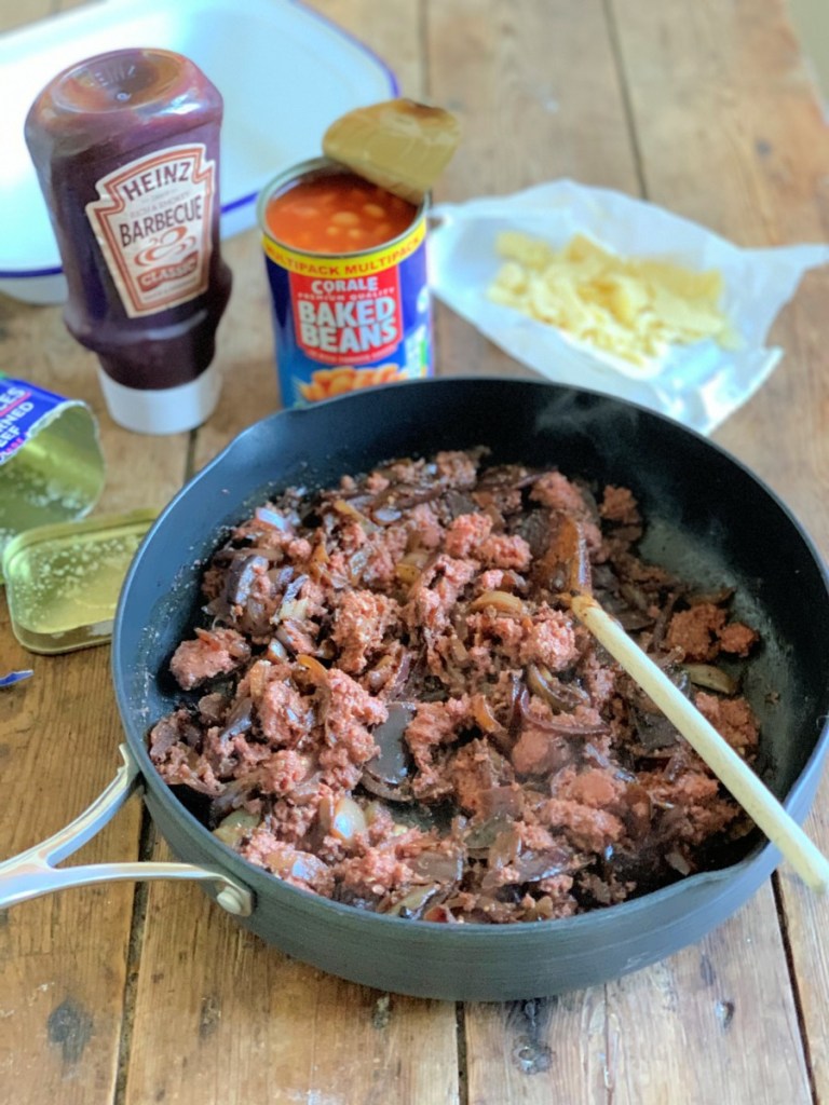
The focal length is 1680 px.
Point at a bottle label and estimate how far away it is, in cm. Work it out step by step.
Location: (157, 227)
Edges: (144, 315), (168, 147)
Size in pixels = sqrt((168 - 144)^2 + (315 - 147)^2) = 170 px
Actual size ≈ 7.4 cm
Distance from the camera = focal length * actual size / size in pixels = 1680 * 7.4 / 170 = 73.1 cm
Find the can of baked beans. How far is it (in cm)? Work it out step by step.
Location: (345, 282)
Edges: (323, 158), (361, 385)
Size in pixels = sqrt((361 - 323)^2 + (385 - 158)^2) = 230 px
Actual size ≈ 10.4 cm
Distance from the camera = focal length * actual size / size in pixels = 1680 * 10.4 / 230 = 76.0 cm
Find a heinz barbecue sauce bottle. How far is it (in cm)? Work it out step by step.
Location: (138, 226)
Edges: (116, 53), (165, 431)
Size in pixels = sqrt((165 - 116)^2 + (431 - 53)^2) = 381 px
Actual size ≈ 16.4 cm
Distance from the camera = focal length * actual size / size in pixels = 1680 * 16.4 / 381 = 72.3 cm
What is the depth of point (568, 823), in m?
0.623
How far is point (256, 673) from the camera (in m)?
0.663
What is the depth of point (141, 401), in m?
0.799
